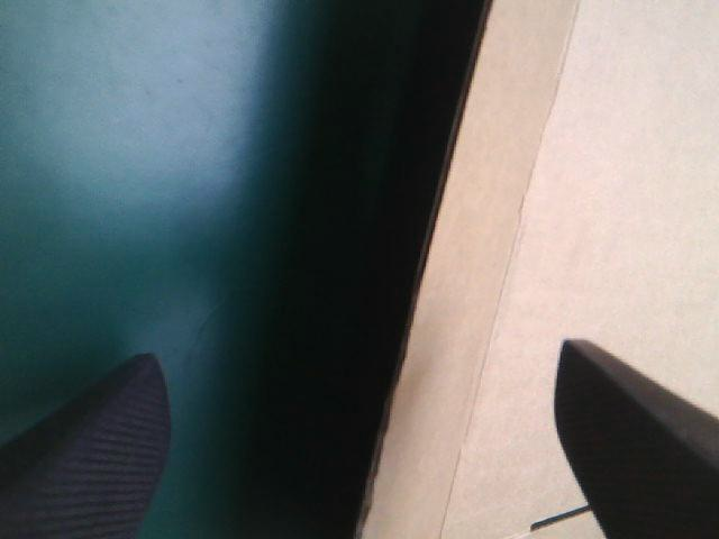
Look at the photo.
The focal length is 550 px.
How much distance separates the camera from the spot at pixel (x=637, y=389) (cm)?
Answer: Looks like 9 cm.
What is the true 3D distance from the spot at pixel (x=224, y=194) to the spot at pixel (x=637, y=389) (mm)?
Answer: 101 mm or so.
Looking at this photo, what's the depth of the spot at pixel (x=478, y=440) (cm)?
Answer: Close to 22 cm.
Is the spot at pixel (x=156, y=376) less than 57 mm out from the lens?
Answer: no
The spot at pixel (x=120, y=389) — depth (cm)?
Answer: About 10 cm.
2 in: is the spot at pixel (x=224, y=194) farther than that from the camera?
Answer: yes
